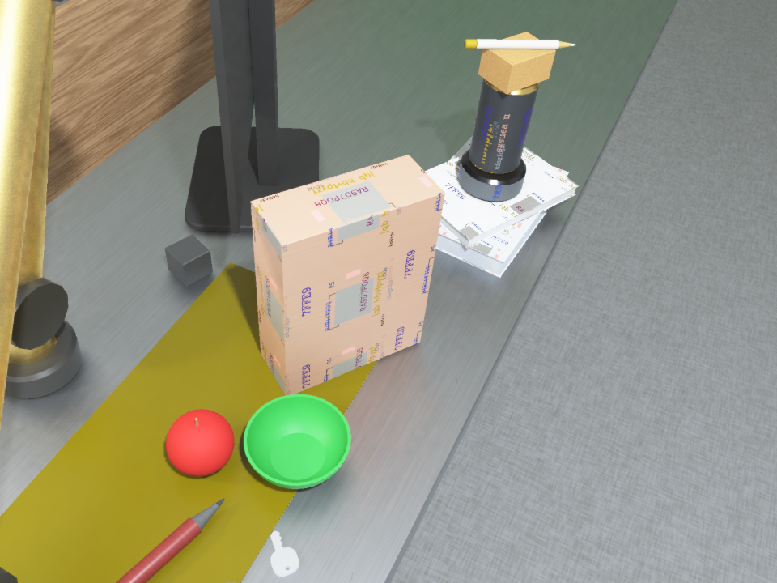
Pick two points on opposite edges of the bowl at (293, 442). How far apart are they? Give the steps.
Physical size ≈ 9.9 cm
Opposite edges: (250, 464), (344, 417)
Apparent size = √((344 − 250)² + (464 − 417)²) = 105 px
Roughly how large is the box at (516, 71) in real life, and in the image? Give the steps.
Physical size ≈ 8.3 cm
Opposite edges: (478, 71), (549, 71)
Apparent size = 549 − 478 = 71 px
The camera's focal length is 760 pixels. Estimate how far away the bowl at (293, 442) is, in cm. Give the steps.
Distance = focal length × physical size ÷ apparent size = 760 × 9.9 ÷ 105 = 71.7 cm
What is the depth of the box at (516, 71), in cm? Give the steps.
Distance = focal length × physical size ÷ apparent size = 760 × 8.3 ÷ 71 = 88.8 cm
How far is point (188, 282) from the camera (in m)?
0.89
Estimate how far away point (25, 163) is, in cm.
55.9
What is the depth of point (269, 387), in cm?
80.4
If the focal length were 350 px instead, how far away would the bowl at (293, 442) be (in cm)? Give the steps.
Distance = focal length × physical size ÷ apparent size = 350 × 9.9 ÷ 105 = 33.0 cm
